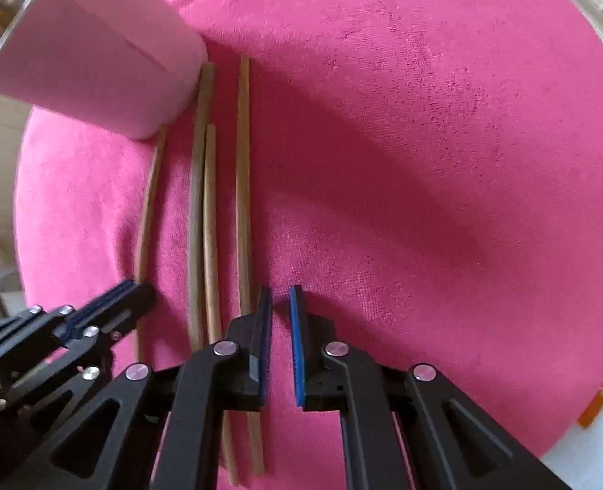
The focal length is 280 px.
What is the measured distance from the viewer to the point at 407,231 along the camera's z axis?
11.5cm

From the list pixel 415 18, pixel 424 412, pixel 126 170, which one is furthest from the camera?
pixel 126 170

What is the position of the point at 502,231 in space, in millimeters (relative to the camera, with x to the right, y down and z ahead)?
(92, -4, 106)

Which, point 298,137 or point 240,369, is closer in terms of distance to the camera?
point 240,369

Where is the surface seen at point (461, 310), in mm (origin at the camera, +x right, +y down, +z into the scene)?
(73, 31, 112)

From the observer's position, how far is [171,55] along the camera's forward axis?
94 mm

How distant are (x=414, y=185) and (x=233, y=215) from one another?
82mm

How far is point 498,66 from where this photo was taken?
0.097 m

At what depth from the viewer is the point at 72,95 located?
69mm

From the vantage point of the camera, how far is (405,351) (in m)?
0.118

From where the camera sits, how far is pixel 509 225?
0.105m

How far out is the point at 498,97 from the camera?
0.099m

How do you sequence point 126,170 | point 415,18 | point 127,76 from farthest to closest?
point 126,170, point 415,18, point 127,76

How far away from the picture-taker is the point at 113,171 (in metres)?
0.139

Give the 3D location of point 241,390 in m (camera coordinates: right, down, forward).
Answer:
(-0.015, 0.039, 0.067)

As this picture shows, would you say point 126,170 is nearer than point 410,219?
No

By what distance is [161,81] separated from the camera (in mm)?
99

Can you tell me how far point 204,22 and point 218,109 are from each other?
65 millimetres

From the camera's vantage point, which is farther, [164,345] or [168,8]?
[164,345]

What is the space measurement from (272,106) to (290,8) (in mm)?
63

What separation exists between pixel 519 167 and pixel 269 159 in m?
0.120

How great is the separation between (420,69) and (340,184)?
0.229ft
